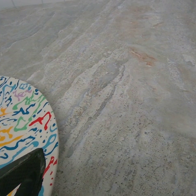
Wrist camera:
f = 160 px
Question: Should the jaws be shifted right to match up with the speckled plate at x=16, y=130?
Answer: no

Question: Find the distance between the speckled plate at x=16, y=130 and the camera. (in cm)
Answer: about 14.8 centimeters

